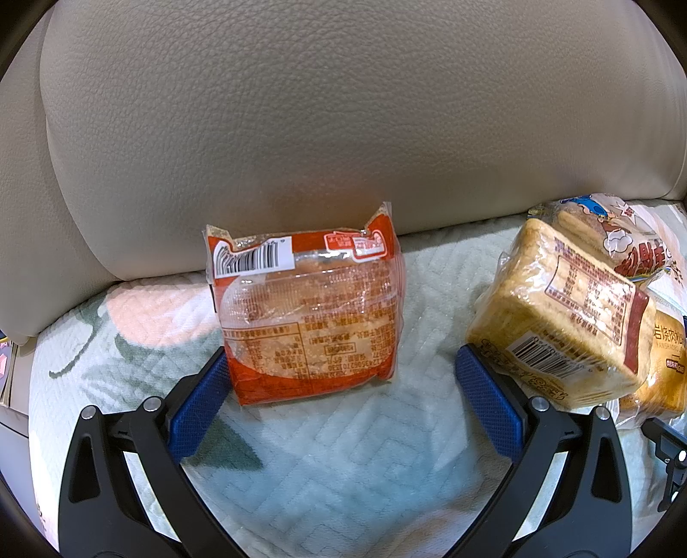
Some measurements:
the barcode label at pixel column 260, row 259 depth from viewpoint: 0.07 meters
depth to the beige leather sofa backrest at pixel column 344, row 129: 0.08 meters
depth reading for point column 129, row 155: 0.07 meters
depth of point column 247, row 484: 0.07 meters
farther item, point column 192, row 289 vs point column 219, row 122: point column 192, row 289
